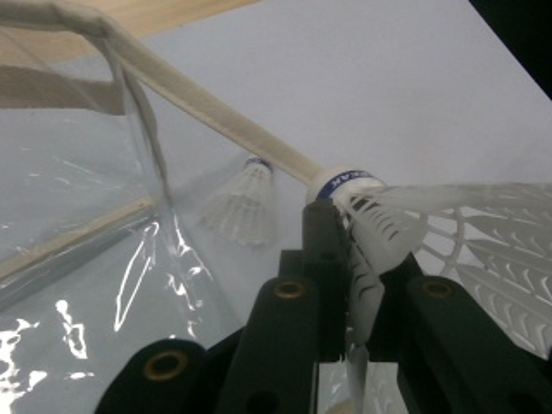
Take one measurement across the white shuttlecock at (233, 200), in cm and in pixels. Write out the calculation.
Actual size ~ 5.5 cm
Edges: (209, 200), (271, 200)
Size in pixels = 271 - 209 = 62 px
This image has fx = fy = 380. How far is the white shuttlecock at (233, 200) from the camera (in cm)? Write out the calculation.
Distance = focal length * actual size / size in pixels = 380 * 5.5 / 62 = 33.7 cm
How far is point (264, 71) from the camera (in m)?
0.385
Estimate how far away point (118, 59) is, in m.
0.124
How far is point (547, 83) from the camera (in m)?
0.543
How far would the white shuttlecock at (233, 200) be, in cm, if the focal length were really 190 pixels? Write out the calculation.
Distance = focal length * actual size / size in pixels = 190 * 5.5 / 62 = 16.9 cm
